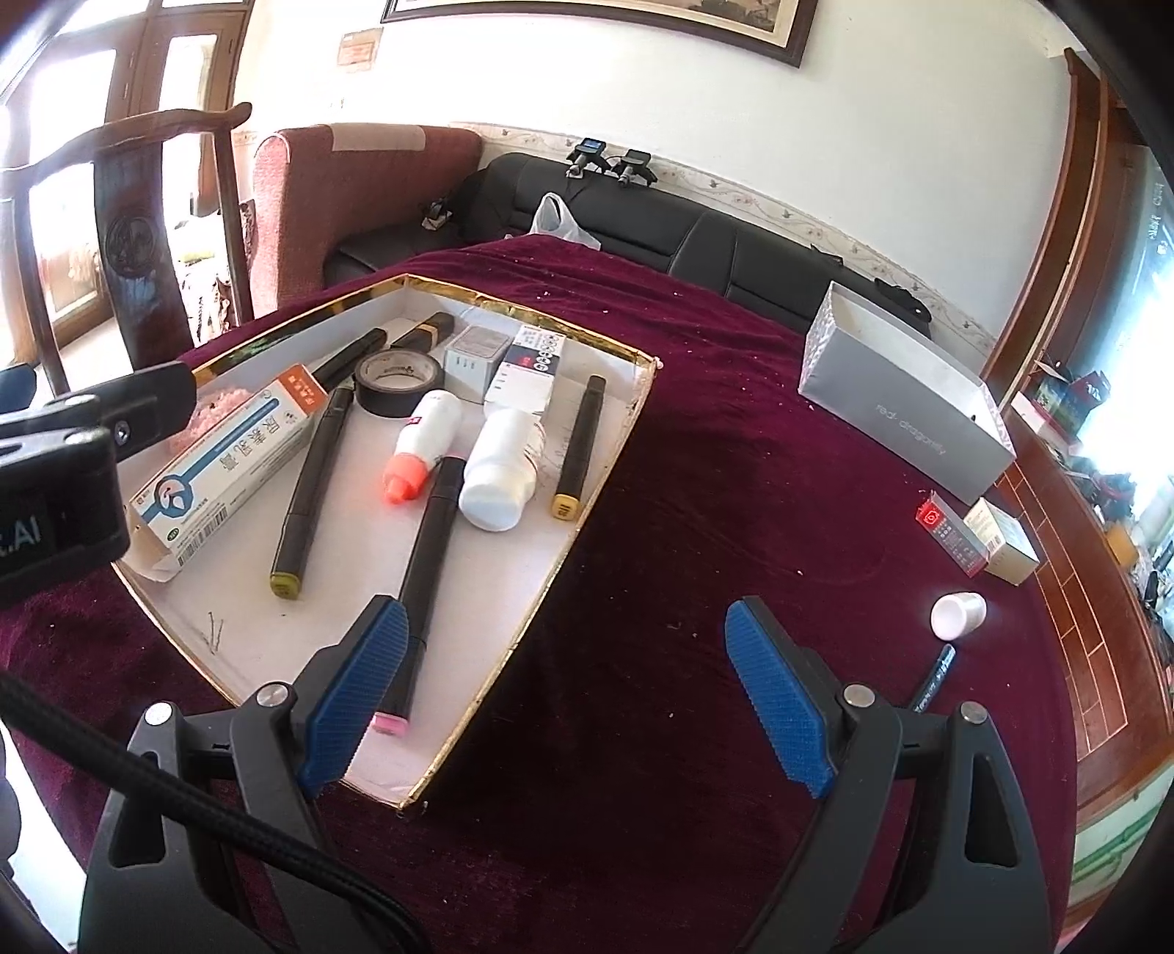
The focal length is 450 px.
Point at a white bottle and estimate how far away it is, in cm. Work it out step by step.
Position in the image: (503, 470)
Edges: (469, 458), (536, 480)
Span in pixels = √((536 - 469)² + (480 - 458)²) = 71 px
Actual span ≈ 3.4 cm
Distance from the camera = focal length · actual span / span in pixels = 450 · 3.4 / 71 = 21.5 cm
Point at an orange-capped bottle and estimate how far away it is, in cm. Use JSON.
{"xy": [426, 448], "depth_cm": 22.0}
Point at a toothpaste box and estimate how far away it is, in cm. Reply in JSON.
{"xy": [221, 463], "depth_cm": 16.9}
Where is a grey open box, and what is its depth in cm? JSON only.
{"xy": [903, 397], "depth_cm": 38.2}
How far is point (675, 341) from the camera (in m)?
0.467
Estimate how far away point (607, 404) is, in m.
0.325
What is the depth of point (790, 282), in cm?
125.9
